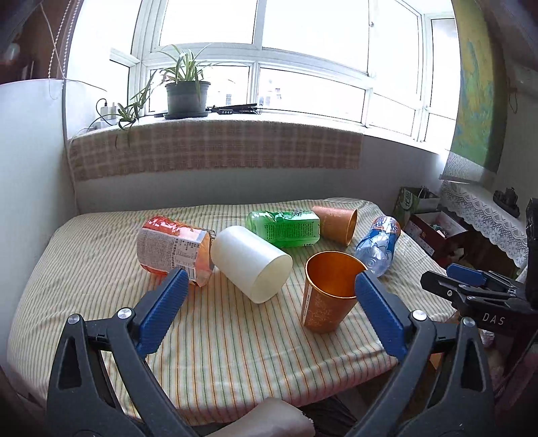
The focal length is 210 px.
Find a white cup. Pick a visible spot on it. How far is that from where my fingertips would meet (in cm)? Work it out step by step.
Where the fingertips would meet: pixel (270, 267), depth ≈ 13.1 cm
White cup: pixel (251, 262), depth ≈ 23.3 cm
Forward = object depth - fingertip depth = 23.3 - 13.1 = 10.2 cm
Right of the fingertips ≈ -2.2 cm
Down from the fingertips ≈ 2.2 cm
Distance = sqrt(forward^2 + right^2 + down^2) = sqrt(10.2^2 + (-2.2)^2 + 2.2^2) = 10.7 cm
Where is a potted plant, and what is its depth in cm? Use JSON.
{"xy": [187, 91], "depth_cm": 49.5}
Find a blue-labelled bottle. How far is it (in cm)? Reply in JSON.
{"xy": [380, 245], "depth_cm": 27.8}
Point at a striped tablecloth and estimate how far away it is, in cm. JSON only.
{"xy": [235, 336], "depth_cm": 20.8}
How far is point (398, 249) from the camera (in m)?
0.373
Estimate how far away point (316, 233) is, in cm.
35.0
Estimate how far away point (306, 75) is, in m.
1.161
